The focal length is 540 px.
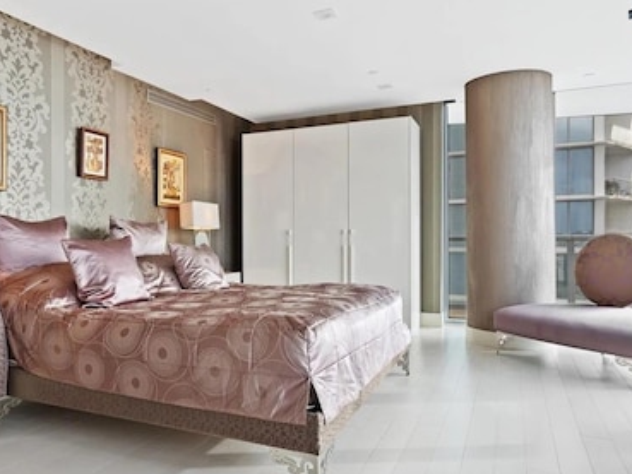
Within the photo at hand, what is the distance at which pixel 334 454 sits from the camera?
8.45ft

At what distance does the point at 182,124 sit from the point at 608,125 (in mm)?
5801

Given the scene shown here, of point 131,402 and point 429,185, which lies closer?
point 131,402

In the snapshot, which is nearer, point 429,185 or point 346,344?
point 346,344

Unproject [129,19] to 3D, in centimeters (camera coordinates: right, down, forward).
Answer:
(-125, -145, 345)

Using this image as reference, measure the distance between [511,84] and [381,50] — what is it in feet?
4.69

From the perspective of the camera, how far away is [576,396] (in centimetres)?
368

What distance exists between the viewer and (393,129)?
577cm

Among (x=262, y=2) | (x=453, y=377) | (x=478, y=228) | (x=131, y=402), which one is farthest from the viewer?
(x=478, y=228)

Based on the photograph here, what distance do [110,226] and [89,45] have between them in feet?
4.50

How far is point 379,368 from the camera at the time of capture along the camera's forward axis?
3116mm

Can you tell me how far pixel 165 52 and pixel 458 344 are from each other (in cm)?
366

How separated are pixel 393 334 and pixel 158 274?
1.63 m

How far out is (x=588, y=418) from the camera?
3.25m

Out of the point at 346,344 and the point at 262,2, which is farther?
the point at 262,2

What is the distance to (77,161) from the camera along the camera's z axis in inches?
162

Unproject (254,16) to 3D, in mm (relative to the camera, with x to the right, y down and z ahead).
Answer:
(-419, -1467, 3554)

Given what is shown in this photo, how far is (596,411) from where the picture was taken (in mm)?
3380

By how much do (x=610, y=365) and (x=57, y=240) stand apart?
422cm

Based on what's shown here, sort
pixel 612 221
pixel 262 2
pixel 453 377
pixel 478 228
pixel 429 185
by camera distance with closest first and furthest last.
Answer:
pixel 262 2 → pixel 453 377 → pixel 478 228 → pixel 429 185 → pixel 612 221

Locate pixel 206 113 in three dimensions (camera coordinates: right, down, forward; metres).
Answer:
(-1.26, -1.41, 6.05)

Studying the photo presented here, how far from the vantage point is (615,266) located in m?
4.75

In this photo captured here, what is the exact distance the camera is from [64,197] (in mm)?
3979
